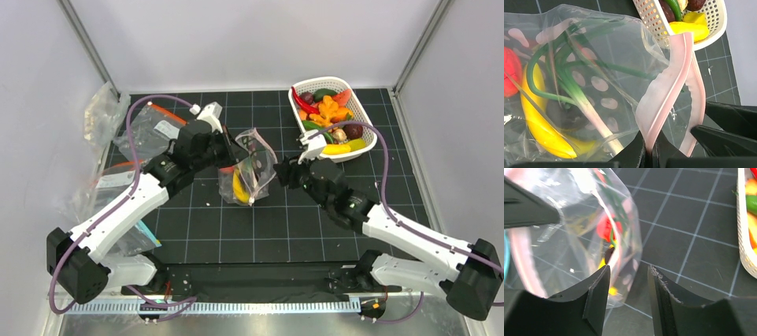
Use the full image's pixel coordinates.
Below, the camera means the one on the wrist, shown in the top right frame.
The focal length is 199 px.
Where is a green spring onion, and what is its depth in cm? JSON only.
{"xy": [568, 87], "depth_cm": 29.9}
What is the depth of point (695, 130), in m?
0.194
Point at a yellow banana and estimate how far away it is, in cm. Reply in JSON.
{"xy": [540, 124], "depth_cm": 28.1}
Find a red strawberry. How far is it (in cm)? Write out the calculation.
Pixel: (505, 76)
Endpoints: (507, 48), (507, 97)
Size in pixels = 97 - 48 = 49 px
True size ~ 7.2 cm
Distance = focal length * true size / size in pixels = 199 * 7.2 / 49 = 29.2 cm
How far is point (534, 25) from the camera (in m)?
0.311
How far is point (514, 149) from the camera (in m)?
0.277
